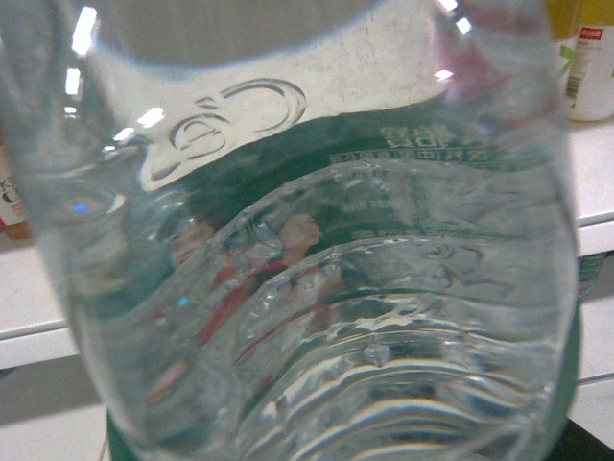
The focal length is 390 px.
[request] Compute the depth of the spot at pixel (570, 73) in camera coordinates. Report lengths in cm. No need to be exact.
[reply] about 36 cm
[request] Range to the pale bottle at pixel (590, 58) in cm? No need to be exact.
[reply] about 36 cm
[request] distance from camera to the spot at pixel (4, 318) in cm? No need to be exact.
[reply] about 34 cm
